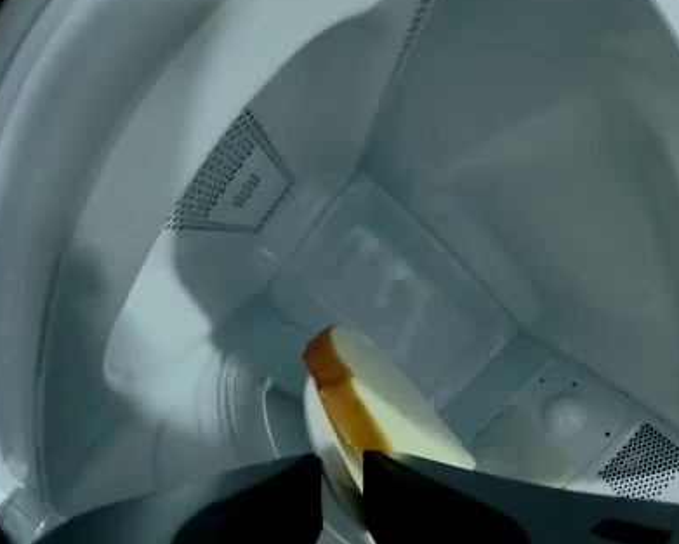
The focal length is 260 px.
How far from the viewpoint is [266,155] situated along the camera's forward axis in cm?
13.4

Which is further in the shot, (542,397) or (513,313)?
(513,313)

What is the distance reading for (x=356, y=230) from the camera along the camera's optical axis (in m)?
0.28

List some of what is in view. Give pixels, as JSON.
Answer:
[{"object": "glass turntable", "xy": [237, 398]}, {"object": "white plate", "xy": [327, 433]}]

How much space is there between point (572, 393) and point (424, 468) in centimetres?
22.6

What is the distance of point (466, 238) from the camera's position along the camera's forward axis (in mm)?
237

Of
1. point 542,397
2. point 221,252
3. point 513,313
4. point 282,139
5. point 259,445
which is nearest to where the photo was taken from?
point 259,445

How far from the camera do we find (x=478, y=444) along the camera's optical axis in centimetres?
22.0

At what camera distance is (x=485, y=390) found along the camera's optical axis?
26.6 cm

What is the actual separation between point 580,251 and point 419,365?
8.51 inches

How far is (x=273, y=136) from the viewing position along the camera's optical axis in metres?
0.12

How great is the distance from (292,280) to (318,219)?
70 millimetres

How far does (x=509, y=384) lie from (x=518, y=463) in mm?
91

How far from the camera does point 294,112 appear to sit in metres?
0.12

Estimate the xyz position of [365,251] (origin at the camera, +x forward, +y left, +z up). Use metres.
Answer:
(0.286, -0.028, 0.023)

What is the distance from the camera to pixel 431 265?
285 millimetres

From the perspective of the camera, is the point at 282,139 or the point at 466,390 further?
the point at 466,390

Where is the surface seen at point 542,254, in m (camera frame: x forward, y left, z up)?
(0.167, -0.147, 0.019)
